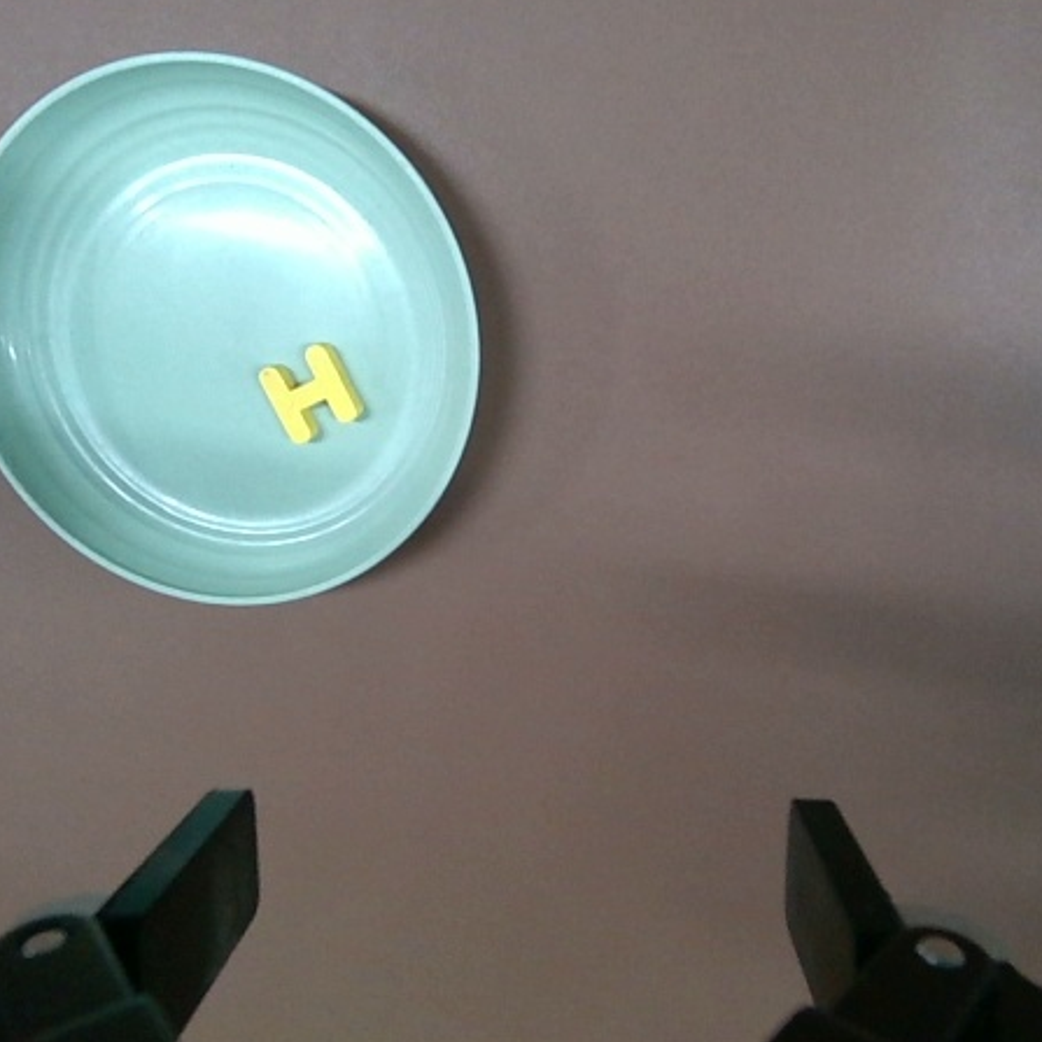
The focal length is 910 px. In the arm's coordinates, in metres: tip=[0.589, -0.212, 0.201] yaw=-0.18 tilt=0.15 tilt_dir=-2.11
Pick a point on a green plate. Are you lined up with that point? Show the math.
Green plate: pixel (187, 217)
Going straight down, the gripper lands at: (581, 539)
Offset right in the picture ≈ -0.145 m
Offset up in the picture ≈ 0.129 m
Picture right, in the arm's axes = (cos(yaw), sin(yaw)) = (cos(-0.18), sin(-0.18)) = (0.984, -0.179)
Picture up, in the arm's axes = (-sin(yaw), cos(yaw)) = (0.179, 0.984)
Move = offset right · picture right + offset up · picture up = -0.145 · (0.984, -0.179) + 0.129 · (0.179, 0.984) = (-0.120, 0.153) m
Goal = tip + move = (0.589, -0.212) + (-0.120, 0.153) = (0.469, -0.059) m
Length of the move = √((-0.120)² + 0.153²) = 0.194 m
Lined up (within 0.02 m)? 0.194 ≥ 0.02, so no
